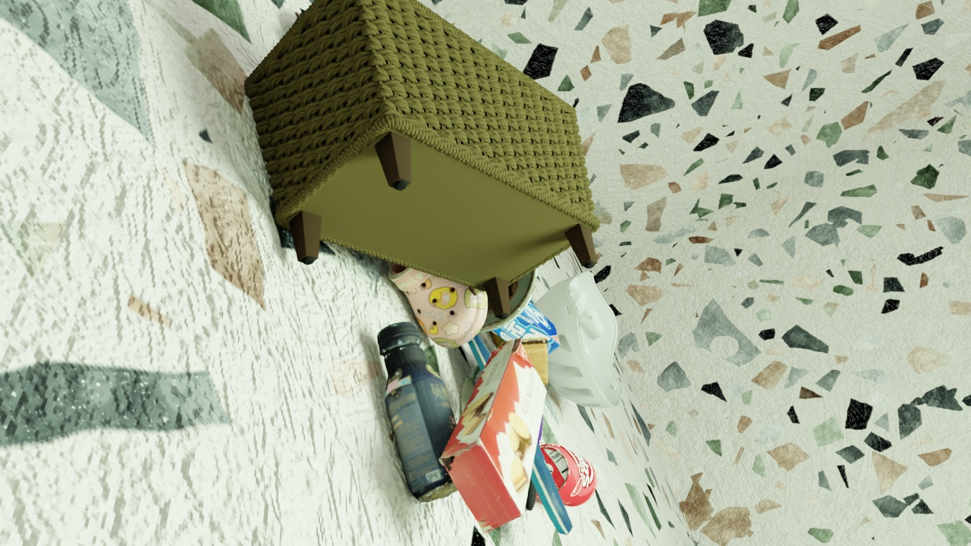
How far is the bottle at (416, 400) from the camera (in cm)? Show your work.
Endpoints: (397, 322), (442, 498)
Real size ≈ 16.4 cm
Size in the image = √((442 - 397)² + (498 - 322)²) = 182 px
Focal length ≈ 700 px
Distance = focal length × real size / size in the image = 700 × 16.4 / 182 = 63.1 cm
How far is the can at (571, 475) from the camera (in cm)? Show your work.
Endpoints: (551, 443), (579, 506)
Real size ≈ 9.4 cm
Size in the image = √((579 - 551)² + (506 - 443)²) = 69 px
Distance = focal length × real size / size in the image = 700 × 9.4 / 69 = 95.4 cm
